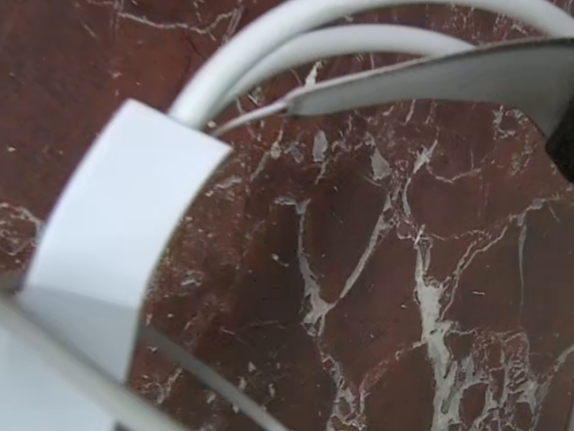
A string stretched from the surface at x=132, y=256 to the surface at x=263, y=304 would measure 18.1 cm.
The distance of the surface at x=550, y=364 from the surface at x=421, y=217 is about 14.1 cm.
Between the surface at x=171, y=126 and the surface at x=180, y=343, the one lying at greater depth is the surface at x=180, y=343.
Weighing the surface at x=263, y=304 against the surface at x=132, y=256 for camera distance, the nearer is the surface at x=132, y=256.
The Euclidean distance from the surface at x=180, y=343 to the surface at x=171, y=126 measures 17.6 cm.
